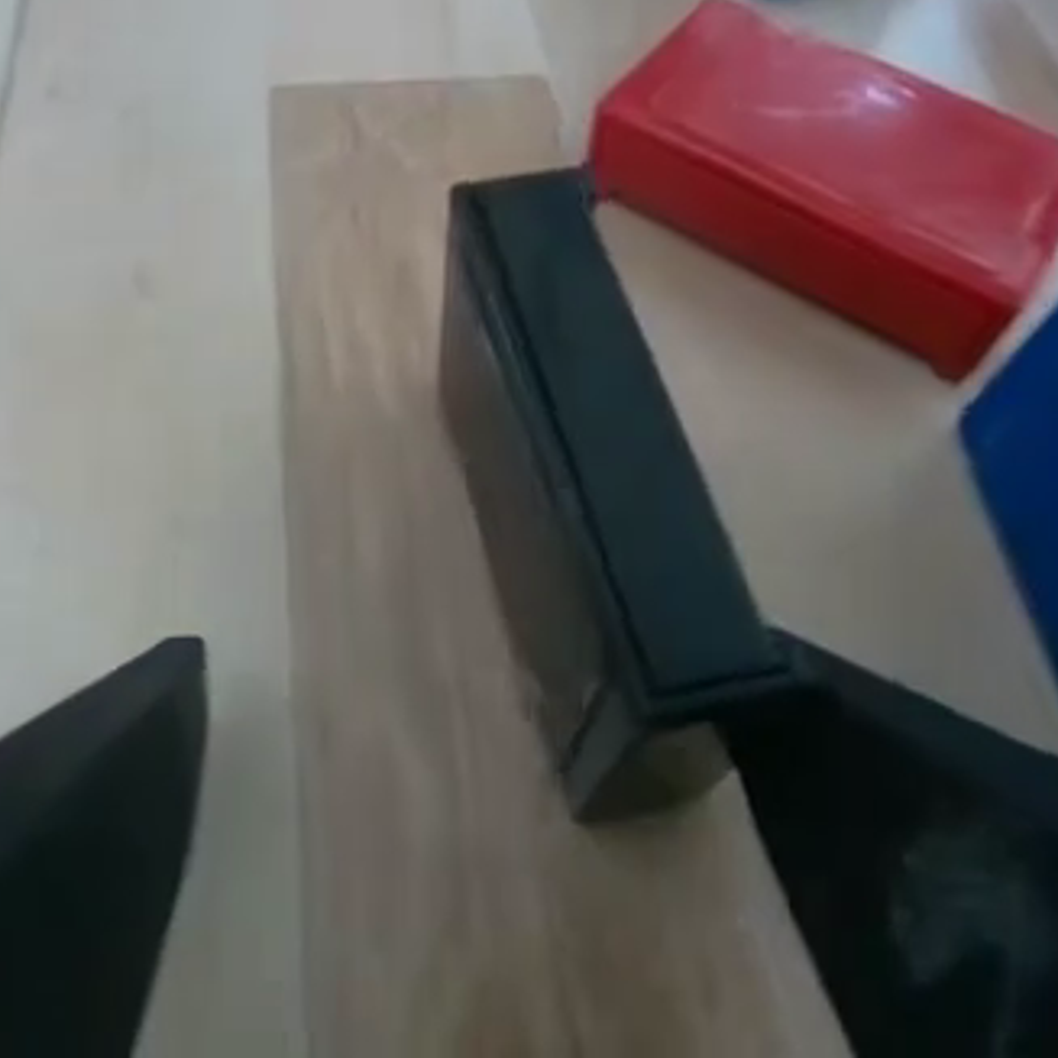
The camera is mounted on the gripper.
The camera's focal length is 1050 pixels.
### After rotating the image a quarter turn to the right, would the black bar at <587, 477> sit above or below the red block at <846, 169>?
above

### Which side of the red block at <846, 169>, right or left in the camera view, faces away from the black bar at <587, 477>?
right

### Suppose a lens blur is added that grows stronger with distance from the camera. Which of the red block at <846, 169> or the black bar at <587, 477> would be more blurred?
the red block

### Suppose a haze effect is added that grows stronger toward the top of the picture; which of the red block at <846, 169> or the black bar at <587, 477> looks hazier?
the red block

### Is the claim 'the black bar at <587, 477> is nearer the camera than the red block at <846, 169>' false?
no

